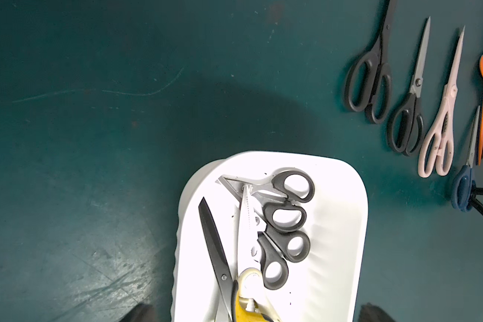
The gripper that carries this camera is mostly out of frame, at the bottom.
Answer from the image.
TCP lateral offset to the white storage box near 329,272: Right 70 mm
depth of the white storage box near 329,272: 245 mm
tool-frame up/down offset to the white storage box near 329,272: Down 98 mm
